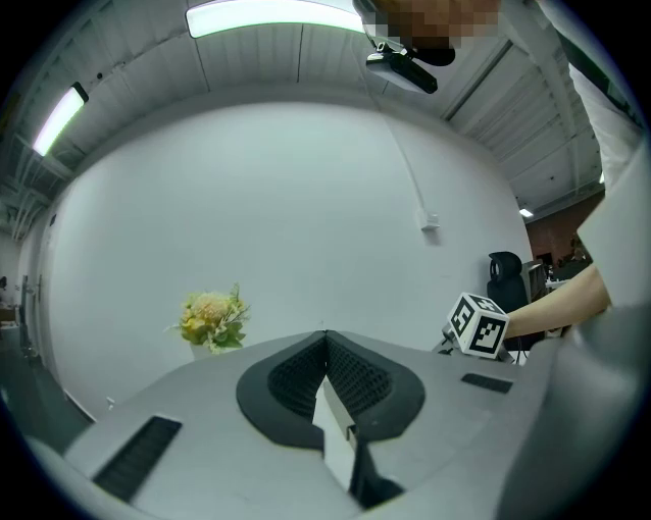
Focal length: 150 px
<question>Tell me by how much the spot at pixel (414, 197) is farther from the camera than the spot at pixel (265, 165).
(A) 6.4 in
(B) 4.0 in</question>
<answer>(B)</answer>
<question>Tell me by how much the spot at pixel (392, 172) is farther from the camera than the spot at pixel (205, 280).
(A) 8.7 in
(B) 5.0 in</question>
<answer>(A)</answer>
<question>Tell me by how much the spot at pixel (447, 201) is farther from the camera than the spot at pixel (312, 257).
(A) 7.5 in
(B) 4.8 in</question>
<answer>(A)</answer>
<question>What's the camera depth reading for the spot at pixel (430, 140)?
(A) 15.4 in
(B) 32.7 in
(C) 7.3 in</question>
<answer>(B)</answer>
<question>Roughly how far is the spot at pixel (430, 140) from the spot at pixel (312, 257) in the actual scene?
(A) 31.6 in
(B) 48.7 in
(C) 75.3 in</question>
<answer>(B)</answer>
